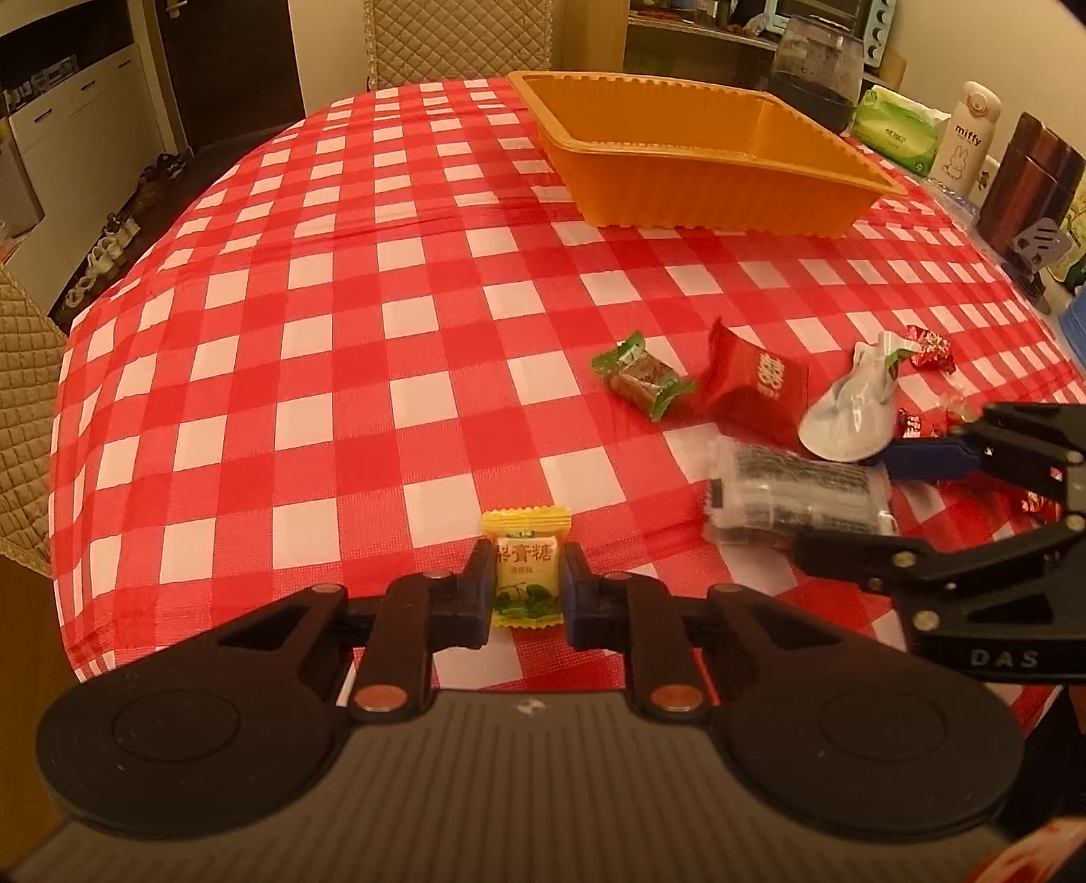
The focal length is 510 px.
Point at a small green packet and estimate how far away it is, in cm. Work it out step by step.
Position in the image: (635, 375)
Opposite edges: (622, 397), (657, 359)
Apparent size = √((657 - 622)² + (397 - 359)²) = 52 px
Physical size ≈ 2.3 cm
Depth = focal length × physical size / apparent size = 510 × 2.3 / 52 = 22.6 cm
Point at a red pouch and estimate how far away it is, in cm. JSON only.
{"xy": [752, 388], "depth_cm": 19.9}
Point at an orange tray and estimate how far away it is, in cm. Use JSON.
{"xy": [643, 151], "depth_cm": 23.6}
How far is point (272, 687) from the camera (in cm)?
5.7
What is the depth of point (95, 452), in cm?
19.6
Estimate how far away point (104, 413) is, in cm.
21.0
